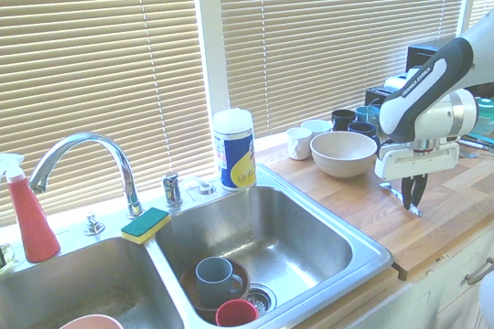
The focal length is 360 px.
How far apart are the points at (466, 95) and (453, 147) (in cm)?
19.5
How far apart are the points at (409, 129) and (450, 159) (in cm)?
26.0
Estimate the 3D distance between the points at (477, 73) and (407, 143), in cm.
30.4
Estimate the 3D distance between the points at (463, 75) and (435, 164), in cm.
36.6
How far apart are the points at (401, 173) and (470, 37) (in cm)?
38.2
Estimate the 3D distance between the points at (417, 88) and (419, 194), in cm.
36.3
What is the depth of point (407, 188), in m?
0.852
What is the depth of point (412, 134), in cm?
66.6
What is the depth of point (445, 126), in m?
0.663
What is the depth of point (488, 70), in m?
0.503
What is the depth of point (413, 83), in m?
0.610
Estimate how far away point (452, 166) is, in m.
0.845
